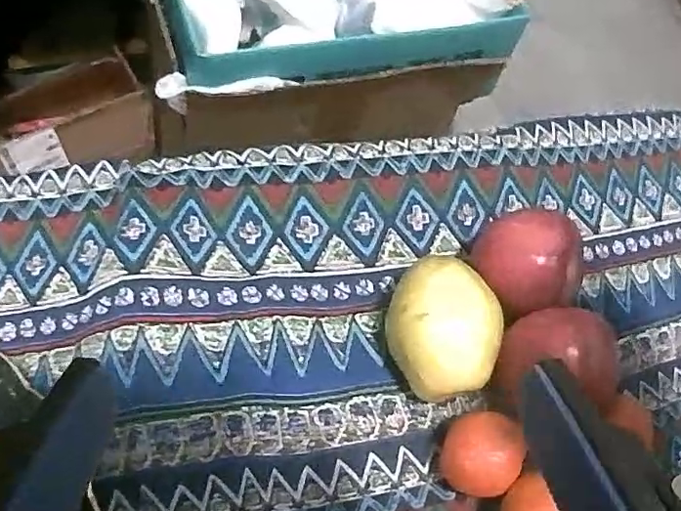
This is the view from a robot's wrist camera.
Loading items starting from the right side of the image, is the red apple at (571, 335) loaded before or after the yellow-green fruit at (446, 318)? Before.
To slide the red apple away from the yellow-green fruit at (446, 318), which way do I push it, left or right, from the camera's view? Right.
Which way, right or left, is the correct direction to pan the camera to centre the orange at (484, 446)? Right.
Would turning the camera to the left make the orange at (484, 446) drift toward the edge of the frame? Yes.
